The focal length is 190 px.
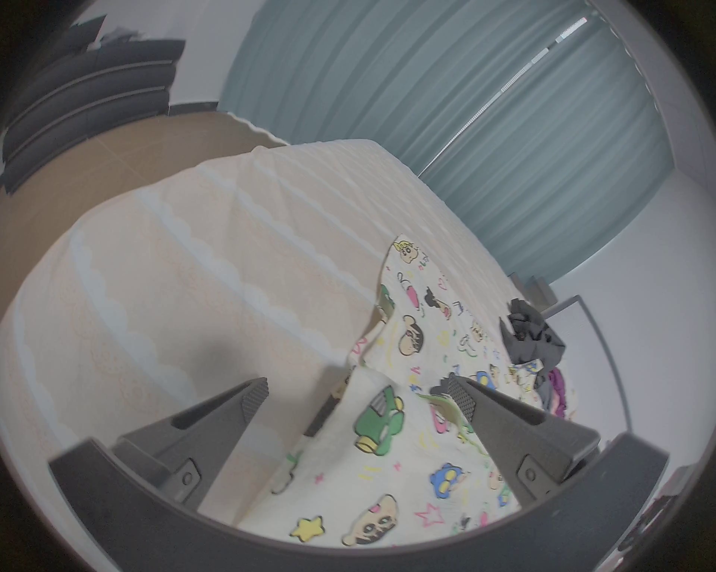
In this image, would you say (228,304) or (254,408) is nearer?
(254,408)

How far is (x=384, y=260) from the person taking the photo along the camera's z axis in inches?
10.02

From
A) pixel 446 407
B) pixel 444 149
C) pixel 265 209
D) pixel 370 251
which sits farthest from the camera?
pixel 444 149

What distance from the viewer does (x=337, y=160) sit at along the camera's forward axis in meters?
0.383

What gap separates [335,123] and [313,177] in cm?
119.4

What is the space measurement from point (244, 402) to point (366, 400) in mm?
66

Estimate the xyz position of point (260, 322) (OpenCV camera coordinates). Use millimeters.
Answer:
(-67, 26, 124)

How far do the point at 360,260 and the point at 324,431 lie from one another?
0.175 m

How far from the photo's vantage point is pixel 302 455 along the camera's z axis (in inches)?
3.22

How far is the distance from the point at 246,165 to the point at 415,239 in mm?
312

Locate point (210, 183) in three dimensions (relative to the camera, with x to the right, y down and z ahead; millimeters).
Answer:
(-152, -106, 157)

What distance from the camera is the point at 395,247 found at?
28.6 centimetres

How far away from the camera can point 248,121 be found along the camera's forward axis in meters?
1.175

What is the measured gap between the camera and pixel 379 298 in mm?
203

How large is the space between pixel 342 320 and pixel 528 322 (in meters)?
0.634

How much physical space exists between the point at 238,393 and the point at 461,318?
0.318 meters

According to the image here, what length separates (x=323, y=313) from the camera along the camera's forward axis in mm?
158

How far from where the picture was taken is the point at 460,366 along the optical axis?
21.8cm

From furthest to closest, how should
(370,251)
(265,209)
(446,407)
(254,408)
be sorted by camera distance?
(370,251)
(265,209)
(446,407)
(254,408)

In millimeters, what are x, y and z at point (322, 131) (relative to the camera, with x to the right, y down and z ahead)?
(-238, -1057, 1095)

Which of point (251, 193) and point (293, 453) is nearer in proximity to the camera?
point (293, 453)

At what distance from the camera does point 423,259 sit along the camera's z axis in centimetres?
31.0

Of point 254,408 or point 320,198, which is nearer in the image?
point 254,408
